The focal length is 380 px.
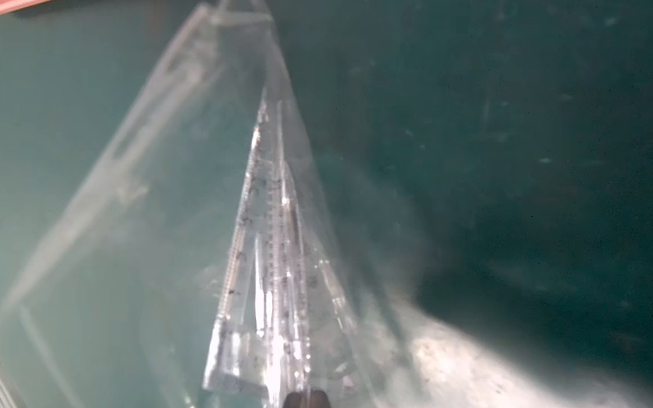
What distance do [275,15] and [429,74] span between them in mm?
59

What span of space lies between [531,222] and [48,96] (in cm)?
30.0

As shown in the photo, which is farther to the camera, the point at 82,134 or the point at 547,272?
the point at 82,134

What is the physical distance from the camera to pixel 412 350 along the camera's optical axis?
121mm

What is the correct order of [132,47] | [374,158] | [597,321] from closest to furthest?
[597,321] → [374,158] → [132,47]

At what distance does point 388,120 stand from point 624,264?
6.4cm

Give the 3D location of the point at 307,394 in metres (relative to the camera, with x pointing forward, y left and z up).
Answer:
(0.094, 0.005, -0.044)

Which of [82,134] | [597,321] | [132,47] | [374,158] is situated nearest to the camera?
[597,321]

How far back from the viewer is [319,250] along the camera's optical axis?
13.4 cm

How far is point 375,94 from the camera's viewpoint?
0.114 meters

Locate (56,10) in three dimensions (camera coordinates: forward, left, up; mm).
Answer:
(225, 172, 114)

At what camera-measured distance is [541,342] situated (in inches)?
3.93

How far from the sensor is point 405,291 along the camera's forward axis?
0.119 meters

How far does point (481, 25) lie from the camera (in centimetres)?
9.6

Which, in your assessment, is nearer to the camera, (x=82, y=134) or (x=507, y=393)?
(x=507, y=393)

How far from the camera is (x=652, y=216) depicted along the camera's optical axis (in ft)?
0.276

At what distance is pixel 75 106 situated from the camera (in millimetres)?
229

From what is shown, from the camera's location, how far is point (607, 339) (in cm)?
9.2

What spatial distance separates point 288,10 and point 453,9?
5.5 centimetres

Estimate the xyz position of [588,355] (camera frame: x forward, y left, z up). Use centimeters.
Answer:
(9.5, -6.1, -3.3)

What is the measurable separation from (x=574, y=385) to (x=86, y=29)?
26.4 centimetres

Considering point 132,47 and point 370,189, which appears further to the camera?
point 132,47

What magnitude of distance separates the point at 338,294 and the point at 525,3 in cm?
9.3
